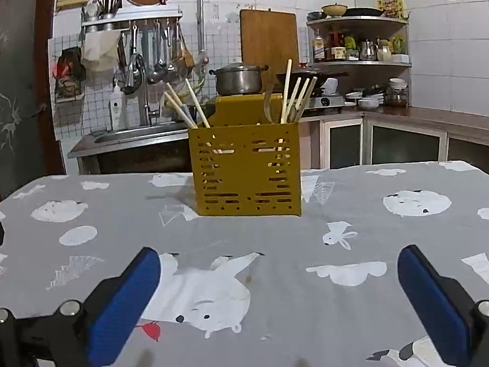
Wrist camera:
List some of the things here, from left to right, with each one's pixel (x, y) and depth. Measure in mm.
white plastic bottle: [117, 101], 1406 mm
metal ladle: [134, 75], 1396 mm
metal ladle: [158, 73], 1458 mm
metal ladle: [170, 54], 1529 mm
metal cooking pot: [236, 78], 1423 mm
yellow utensil holder: [242, 170], 396 mm
rectangular wooden cutting board: [269, 38], 1843 mm
black frying pan: [299, 75], 1571 mm
gas stove: [320, 102], 1559 mm

